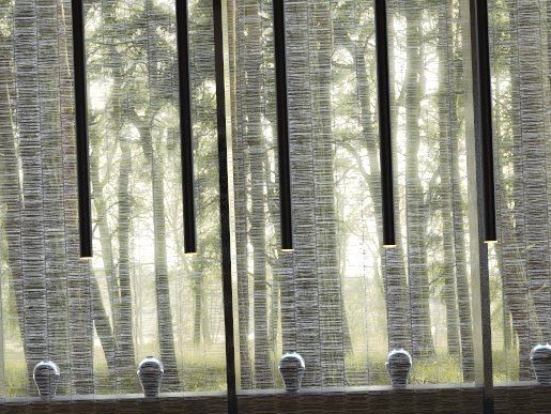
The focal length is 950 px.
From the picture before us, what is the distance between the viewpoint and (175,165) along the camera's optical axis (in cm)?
571

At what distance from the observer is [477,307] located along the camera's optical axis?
5.60 metres

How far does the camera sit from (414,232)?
559 centimetres

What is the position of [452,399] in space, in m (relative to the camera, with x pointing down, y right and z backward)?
(1.13, 1.04, -5.50)

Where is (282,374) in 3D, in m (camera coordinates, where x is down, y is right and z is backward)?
(1.00, 0.04, -5.56)

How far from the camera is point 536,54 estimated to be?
1869cm

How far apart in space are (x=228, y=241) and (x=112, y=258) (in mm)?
711

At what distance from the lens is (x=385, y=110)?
14.5 ft

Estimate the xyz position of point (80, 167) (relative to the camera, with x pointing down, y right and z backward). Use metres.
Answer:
(-0.18, -0.91, -4.46)

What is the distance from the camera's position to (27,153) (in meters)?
19.0

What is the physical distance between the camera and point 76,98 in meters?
4.50

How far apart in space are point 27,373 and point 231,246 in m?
1.45

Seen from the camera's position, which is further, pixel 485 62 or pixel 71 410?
pixel 71 410

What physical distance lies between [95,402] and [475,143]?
2717 millimetres

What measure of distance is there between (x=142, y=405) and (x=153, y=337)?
42 centimetres

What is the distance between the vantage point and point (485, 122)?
4388mm

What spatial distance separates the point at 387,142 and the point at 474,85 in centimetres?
142

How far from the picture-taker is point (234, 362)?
18.1 ft

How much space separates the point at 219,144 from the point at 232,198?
1.27 feet
